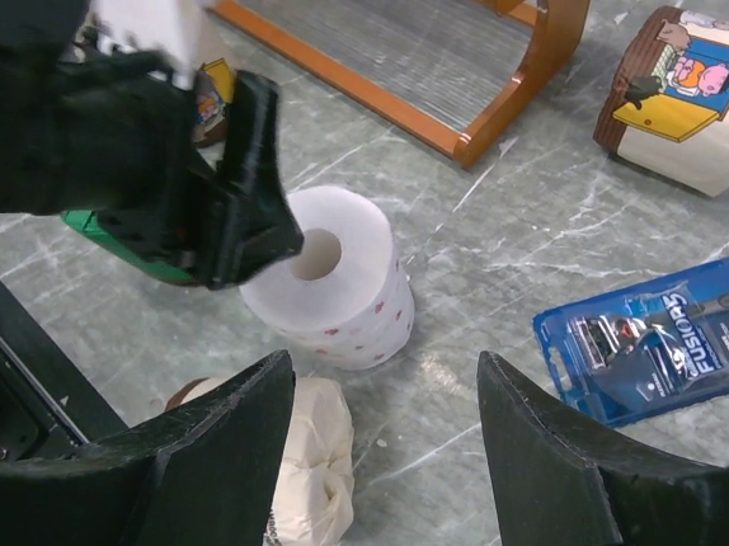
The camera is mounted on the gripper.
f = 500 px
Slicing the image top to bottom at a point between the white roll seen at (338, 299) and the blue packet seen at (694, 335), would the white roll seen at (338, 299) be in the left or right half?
Left.
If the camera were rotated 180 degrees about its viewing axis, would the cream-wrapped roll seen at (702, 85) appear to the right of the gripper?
No.
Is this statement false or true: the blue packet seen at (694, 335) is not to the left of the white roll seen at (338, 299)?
True.
